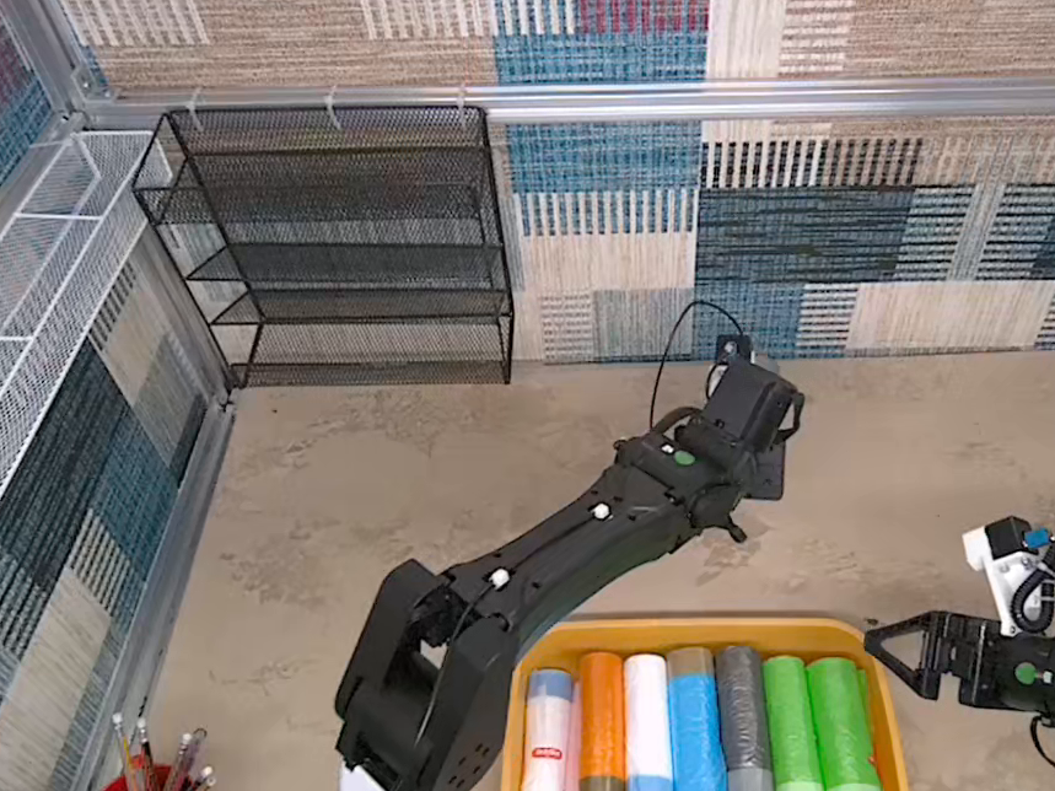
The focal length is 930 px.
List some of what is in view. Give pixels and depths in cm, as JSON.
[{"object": "white blue-end trash bag roll", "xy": [647, 693], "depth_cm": 86.1}, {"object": "green roll beside white", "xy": [798, 779], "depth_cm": 81.1}]
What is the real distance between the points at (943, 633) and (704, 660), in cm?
25.7
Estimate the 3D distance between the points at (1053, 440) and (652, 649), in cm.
60.4
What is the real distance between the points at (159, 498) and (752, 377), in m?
0.791
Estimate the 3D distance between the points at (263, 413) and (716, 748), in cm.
72.6
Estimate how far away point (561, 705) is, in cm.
88.8
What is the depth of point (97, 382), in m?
0.996
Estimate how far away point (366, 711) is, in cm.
56.6
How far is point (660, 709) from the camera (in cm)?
85.2
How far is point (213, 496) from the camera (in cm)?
112.4
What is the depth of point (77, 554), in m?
0.956
